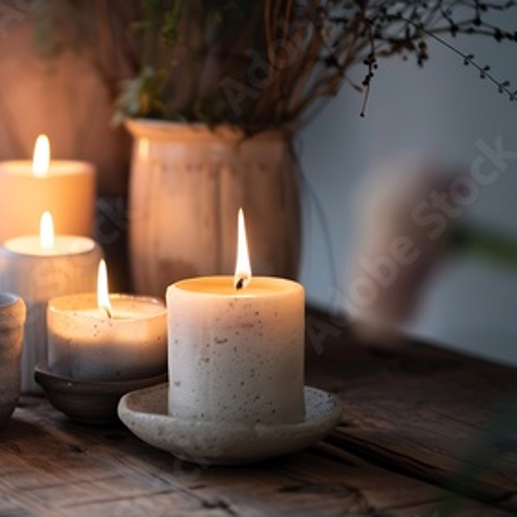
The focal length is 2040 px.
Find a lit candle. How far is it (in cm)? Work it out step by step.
Location: (237, 346)
Edge pixels: (239, 211), (239, 421)
Size in pixels = 421 − 211 = 210 px
Physical size ≈ 11.4 cm
Depth = focal length × physical size / size in pixels = 2040 × 11.4 / 210 = 110.7 cm
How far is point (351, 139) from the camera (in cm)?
163.1
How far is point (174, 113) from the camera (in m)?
1.332
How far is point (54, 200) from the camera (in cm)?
135.3
